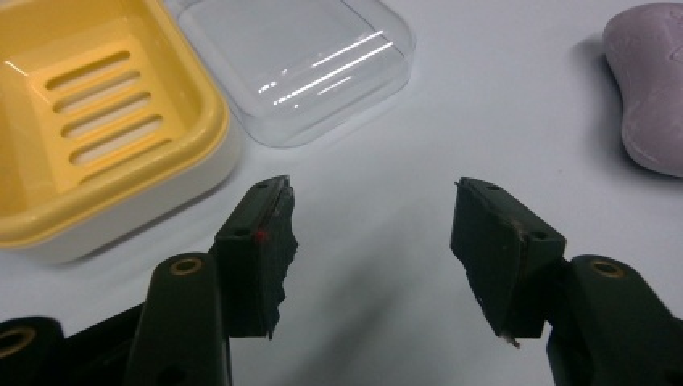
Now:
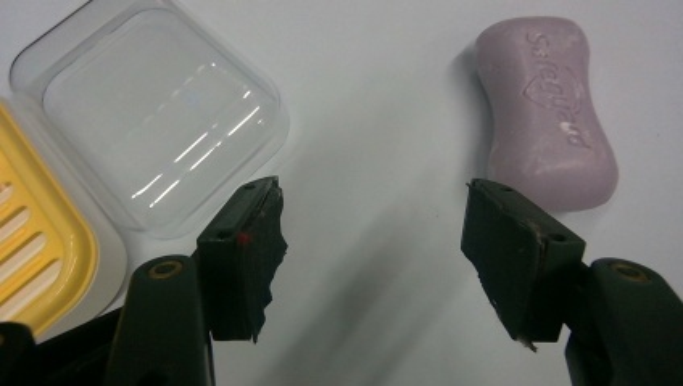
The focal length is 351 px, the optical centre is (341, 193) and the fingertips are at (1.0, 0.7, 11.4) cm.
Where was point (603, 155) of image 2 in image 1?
out of view
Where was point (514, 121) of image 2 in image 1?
[660, 81]
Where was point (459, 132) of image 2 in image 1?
[581, 104]
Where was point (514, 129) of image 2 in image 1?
[660, 87]
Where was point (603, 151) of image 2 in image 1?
out of view
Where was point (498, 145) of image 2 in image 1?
[638, 103]
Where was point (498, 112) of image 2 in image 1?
[636, 78]
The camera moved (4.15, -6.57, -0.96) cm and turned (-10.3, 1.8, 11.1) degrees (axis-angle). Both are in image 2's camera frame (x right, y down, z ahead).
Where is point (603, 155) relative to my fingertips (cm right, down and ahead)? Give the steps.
Match in image 1: out of view, so can't triangulate
Depth by eye ≈ 13.5 cm
Right of the camera = (x - centre x) * depth / focal length = (603 - 341) * 13.5 / 351 = 10.1 cm
Down from the camera = (y - centre y) * depth / focal length = (155 - 193) * 13.5 / 351 = -1.5 cm
From the fingertips = (right, down, depth) - fingertips = (10.1, -1.5, 13.5) - (1.0, 0.7, 11.4) = (9.1, -2.2, 2.1) cm
Between the fingers? no
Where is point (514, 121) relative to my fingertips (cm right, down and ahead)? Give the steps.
Match in image 1: (660, 81)
Lens distortion: small
Corrected for the turn = (660, 81) rotated by (10.3, -1.8, -11.1) degrees = (634, -54)
Shift in y = -54 - 121 = -175 px
Pixels from centre = -54 - 193 = -247 px
Depth = (focal length * move down - pixels from centre * move ahead) / shift = (351 * (-6.57) - (-247) * (-0.96)) / (-175) = (-2306.07 - 237.12) / (-175) = -2543.19 / (-175) = 14.5 cm
Right of the camera = (x - centre x) * depth / focal length = (514 - 341) * 14.5 / 351 = 7.1 cm
Down from the camera = (y - centre y) * depth / focal length = (121 - 193) * 14.5 / 351 = -3.0 cm
From the fingertips = (right, down, depth) - fingertips = (7.1, -3.0, 14.5) - (1.0, 0.7, 11.4) = (6.1, -3.7, 3.1) cm
Between the fingers? no
